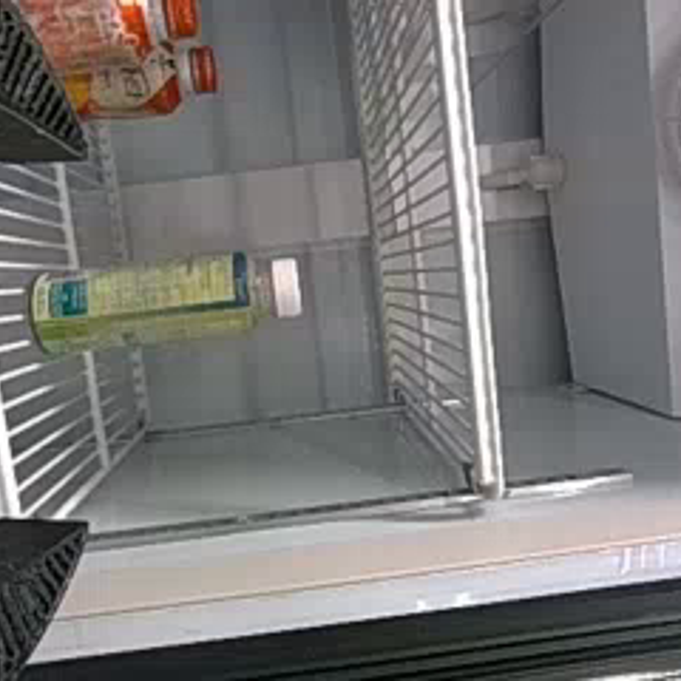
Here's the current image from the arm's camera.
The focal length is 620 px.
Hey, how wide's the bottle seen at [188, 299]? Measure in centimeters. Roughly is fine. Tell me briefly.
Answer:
5 centimeters or so.
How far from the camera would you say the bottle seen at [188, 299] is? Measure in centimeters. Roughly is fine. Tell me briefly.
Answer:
It's roughly 40 centimeters from the lens.
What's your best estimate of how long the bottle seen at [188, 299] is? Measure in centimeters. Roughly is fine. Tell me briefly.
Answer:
Best guess, 17 centimeters.
